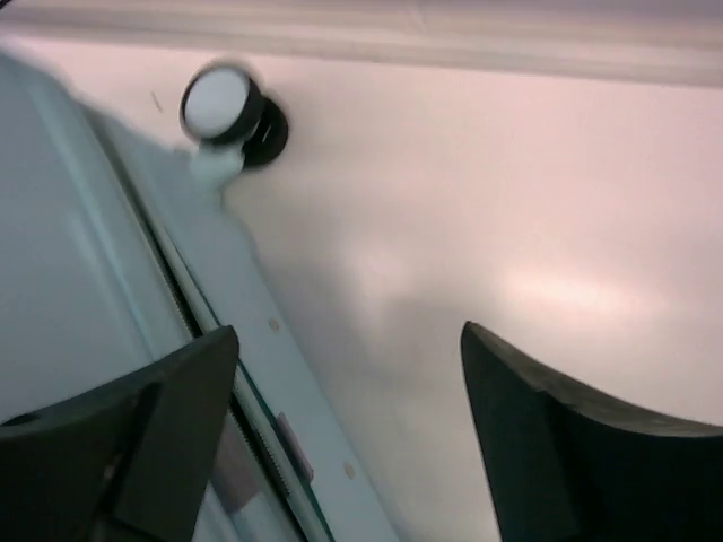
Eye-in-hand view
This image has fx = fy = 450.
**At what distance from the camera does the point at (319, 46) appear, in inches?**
It's about 12.9 inches away.

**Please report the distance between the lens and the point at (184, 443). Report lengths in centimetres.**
Its depth is about 10.4 centimetres.

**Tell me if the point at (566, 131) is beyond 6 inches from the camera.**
Yes.

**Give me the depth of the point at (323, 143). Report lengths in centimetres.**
About 32.8 centimetres from the camera.

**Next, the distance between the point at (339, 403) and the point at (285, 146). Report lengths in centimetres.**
It comes to 19.4 centimetres.

